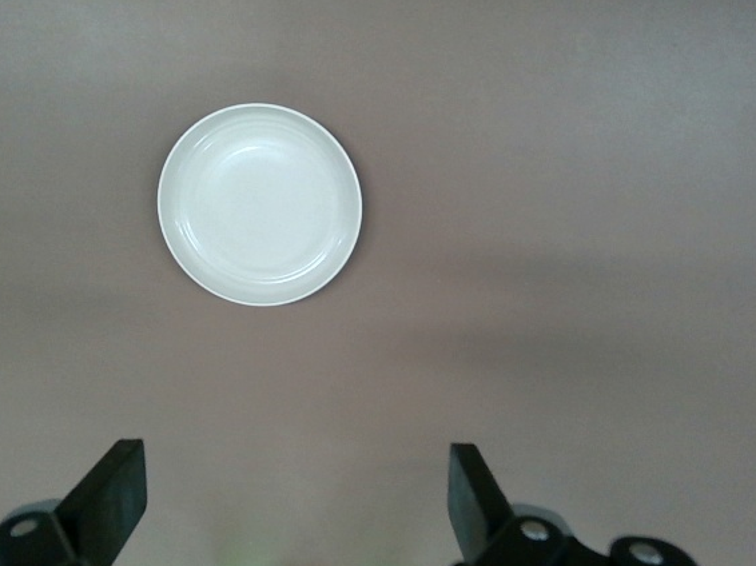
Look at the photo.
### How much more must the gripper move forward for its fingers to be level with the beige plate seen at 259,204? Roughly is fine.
37 cm

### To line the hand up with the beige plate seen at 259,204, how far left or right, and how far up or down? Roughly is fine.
6 cm left; 8 cm up

